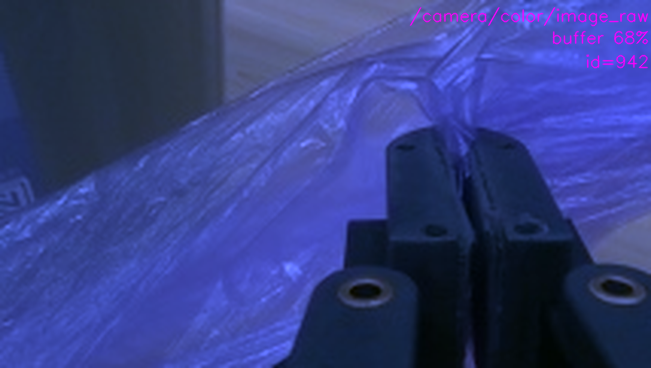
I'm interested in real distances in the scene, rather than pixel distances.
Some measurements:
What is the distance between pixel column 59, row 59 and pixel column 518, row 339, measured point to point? 12.6 centimeters
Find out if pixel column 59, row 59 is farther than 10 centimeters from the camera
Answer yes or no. Yes
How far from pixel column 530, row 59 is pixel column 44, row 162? 11.9 centimeters
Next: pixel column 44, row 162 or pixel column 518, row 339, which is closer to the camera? Pixel column 518, row 339
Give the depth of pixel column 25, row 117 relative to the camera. 16.0 centimeters
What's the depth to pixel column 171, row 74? 19.1 centimeters
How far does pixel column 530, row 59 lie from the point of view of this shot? 12.2 centimeters
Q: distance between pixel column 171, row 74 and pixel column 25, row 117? 4.4 centimeters
